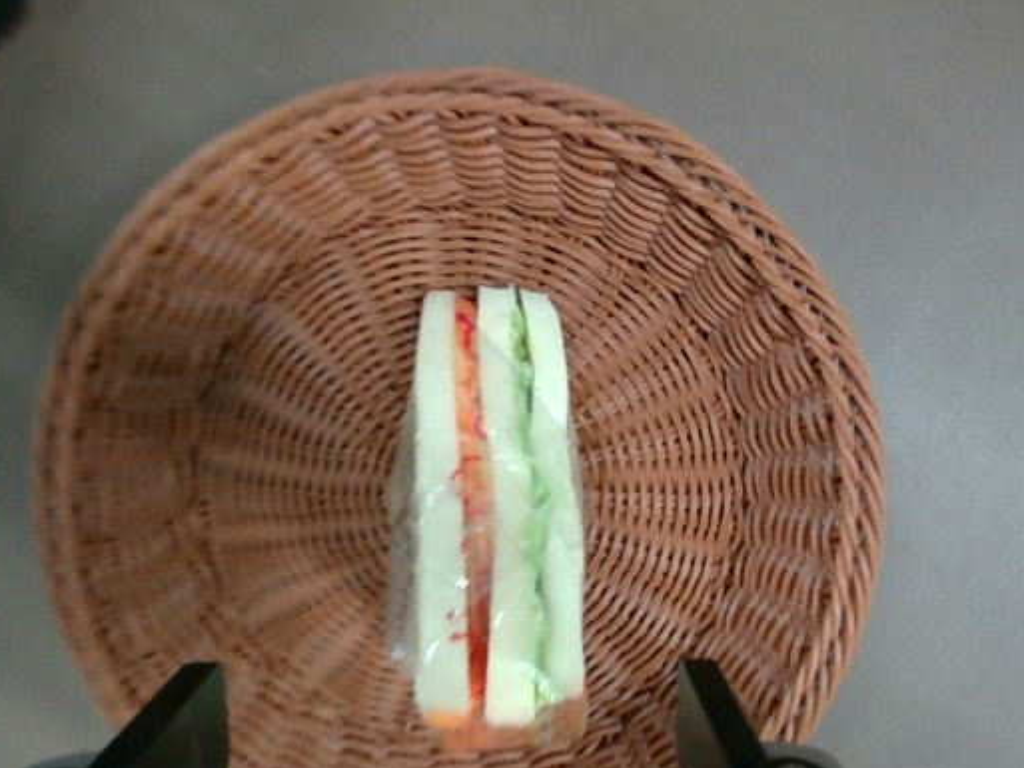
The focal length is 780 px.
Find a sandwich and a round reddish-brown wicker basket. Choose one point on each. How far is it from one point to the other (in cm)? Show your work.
Sandwich: at (490, 513), depth: about 22.4 cm
Round reddish-brown wicker basket: at (230, 435), depth: about 30.1 cm
Gap across the image: about 11.0 cm
Depth gap = 30.1 - 22.4 = 7.7 cm
Total distance = sqrt(gap across the image^2 + depth gap^2) = sqrt(11.0^2 + 7.7^2) = 13.4 cm
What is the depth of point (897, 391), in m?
0.31
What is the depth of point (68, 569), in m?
0.27
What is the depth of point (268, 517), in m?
0.30
